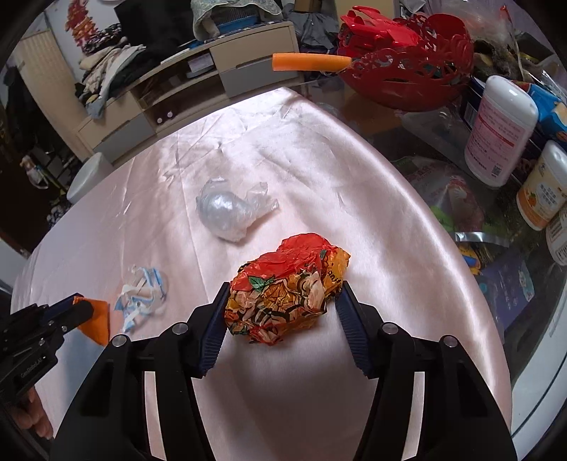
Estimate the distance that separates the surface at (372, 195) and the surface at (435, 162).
Around 0.261 metres.

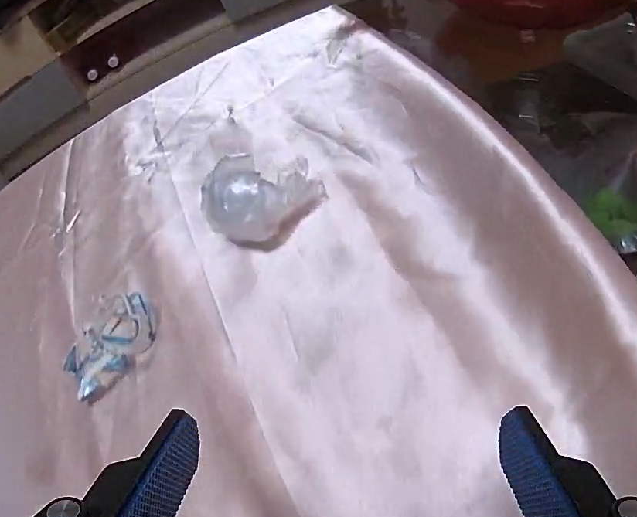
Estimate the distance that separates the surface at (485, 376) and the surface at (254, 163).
Around 0.148 metres.

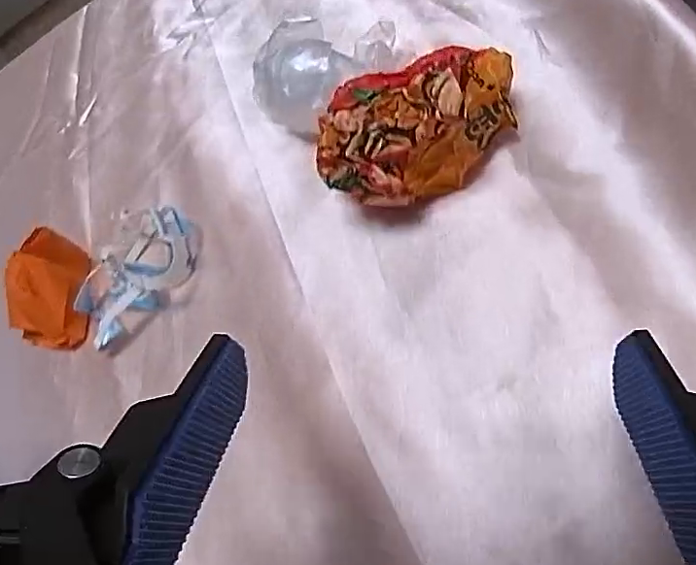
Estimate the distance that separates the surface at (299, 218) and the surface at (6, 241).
Around 0.192 metres.

